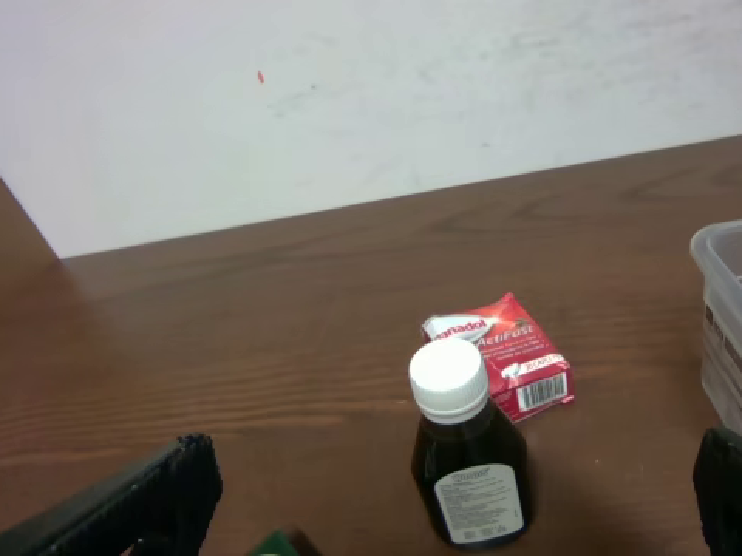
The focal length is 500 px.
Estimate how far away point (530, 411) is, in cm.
30.2
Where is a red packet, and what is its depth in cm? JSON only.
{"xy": [527, 368], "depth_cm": 29.4}
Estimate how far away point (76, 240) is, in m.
0.66
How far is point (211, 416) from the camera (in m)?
0.36
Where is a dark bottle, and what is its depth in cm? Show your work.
Location: (469, 453)
Endpoints: (415, 448), (521, 438)
Apparent span = √((521 - 415)² + (448 - 438)²) = 106 px
Real span ≈ 4.7 cm
Depth = focal length × real span / apparent span = 500 × 4.7 / 106 = 22.2 cm
